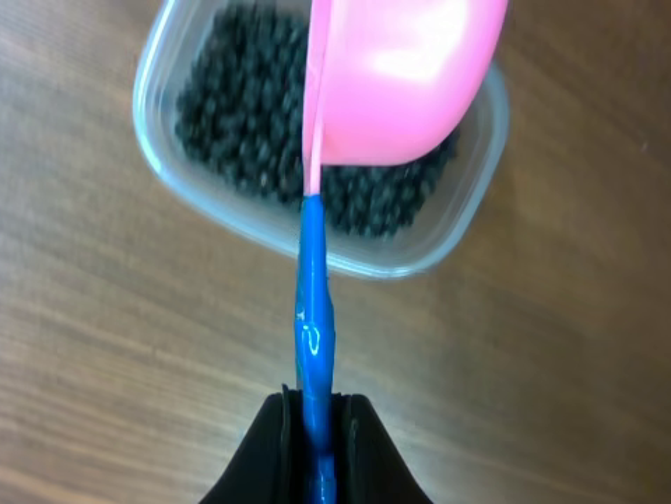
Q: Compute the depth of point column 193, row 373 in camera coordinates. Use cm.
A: 28.0
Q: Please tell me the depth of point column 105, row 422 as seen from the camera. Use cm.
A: 27.3
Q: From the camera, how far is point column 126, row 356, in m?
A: 0.268
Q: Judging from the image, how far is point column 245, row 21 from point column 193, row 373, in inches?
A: 8.0
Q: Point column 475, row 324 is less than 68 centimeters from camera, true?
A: Yep.
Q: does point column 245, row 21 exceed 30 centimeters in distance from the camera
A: Nope.
